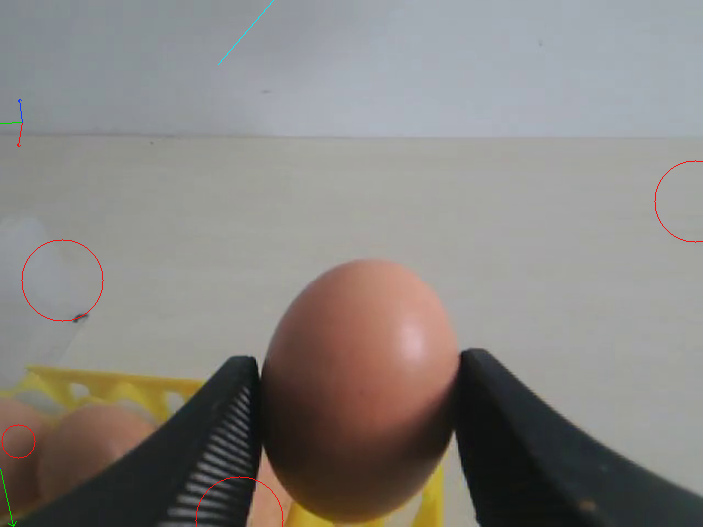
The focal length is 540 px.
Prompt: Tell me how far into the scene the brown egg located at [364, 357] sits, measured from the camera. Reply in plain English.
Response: It's 10.1 cm away.

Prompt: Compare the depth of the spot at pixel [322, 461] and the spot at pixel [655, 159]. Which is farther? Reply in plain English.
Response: Looks like the spot at pixel [655, 159].

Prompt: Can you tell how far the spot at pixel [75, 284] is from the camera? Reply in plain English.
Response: The spot at pixel [75, 284] sits about 34.2 cm away.

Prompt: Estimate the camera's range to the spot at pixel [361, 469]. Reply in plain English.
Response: The depth is 10.1 cm.

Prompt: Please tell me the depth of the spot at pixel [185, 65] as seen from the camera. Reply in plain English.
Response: Estimated at 42.9 cm.

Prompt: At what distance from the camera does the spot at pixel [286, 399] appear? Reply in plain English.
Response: Looks like 10.5 cm.

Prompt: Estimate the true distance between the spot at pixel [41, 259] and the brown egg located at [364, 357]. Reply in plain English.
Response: Best guess: 25.4 cm.

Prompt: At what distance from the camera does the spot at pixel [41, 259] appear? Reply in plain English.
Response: Around 29.1 cm.

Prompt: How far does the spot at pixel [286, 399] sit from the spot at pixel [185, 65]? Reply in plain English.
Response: Approximately 38.5 cm.

